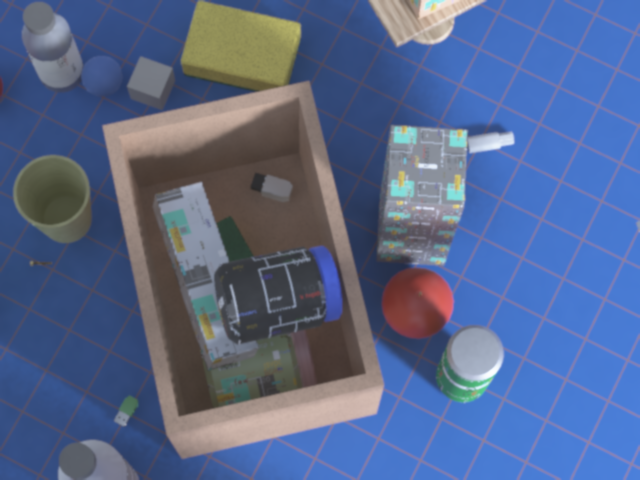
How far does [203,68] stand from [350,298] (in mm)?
342

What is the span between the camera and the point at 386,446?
5.065ft

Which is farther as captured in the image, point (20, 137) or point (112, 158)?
point (20, 137)

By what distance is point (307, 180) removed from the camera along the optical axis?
1597mm

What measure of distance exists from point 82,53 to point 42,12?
149mm

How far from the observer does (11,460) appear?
153.8cm

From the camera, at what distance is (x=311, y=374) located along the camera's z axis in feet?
4.879

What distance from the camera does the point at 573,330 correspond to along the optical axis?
1576 mm

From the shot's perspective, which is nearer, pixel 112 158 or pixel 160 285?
pixel 112 158

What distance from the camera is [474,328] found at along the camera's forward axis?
4.722ft

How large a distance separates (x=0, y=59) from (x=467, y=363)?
2.005ft

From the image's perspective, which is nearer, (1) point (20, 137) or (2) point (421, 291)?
(2) point (421, 291)

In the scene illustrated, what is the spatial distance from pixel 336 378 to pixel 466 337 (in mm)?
178

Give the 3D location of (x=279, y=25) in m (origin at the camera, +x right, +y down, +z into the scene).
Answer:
(-0.043, -0.226, 1.620)

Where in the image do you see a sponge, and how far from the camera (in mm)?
(240, 48), 1613 mm

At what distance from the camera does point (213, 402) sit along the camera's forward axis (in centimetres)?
148.6

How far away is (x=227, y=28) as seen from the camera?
1.619 m

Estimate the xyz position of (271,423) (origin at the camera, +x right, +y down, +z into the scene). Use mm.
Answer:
(-46, 173, 1453)

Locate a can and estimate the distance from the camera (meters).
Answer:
(469,363), 1.430 meters
